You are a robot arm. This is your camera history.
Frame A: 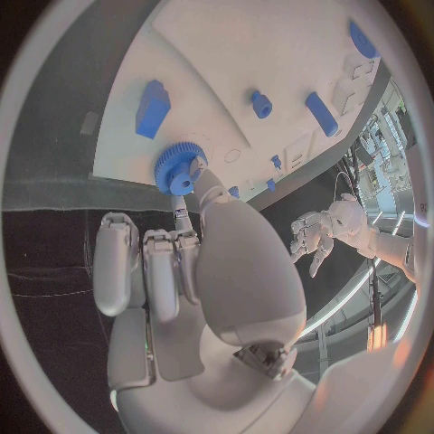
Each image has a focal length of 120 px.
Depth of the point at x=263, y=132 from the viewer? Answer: 11.6 cm
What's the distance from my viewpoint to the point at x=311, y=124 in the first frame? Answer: 13.6 cm
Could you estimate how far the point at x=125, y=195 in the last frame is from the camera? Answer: 14.9 cm
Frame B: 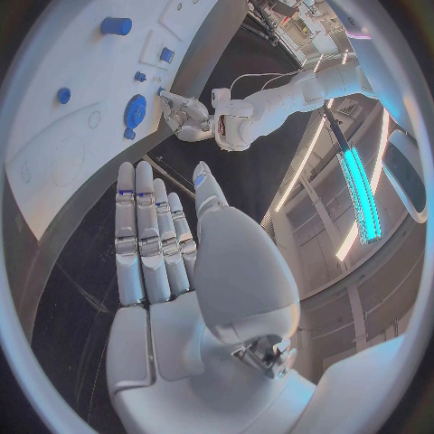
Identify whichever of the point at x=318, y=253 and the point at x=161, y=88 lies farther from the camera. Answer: the point at x=318, y=253
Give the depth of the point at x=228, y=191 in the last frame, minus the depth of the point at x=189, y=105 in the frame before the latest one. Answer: 117.2 cm
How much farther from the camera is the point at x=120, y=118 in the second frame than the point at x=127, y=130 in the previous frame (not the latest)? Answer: 9.4 cm
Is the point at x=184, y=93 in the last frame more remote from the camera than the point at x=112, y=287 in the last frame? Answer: nope
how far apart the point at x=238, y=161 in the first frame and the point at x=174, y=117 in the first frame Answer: 11.7 cm
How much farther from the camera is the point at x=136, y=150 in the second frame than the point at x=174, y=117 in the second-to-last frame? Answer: 21.5 cm
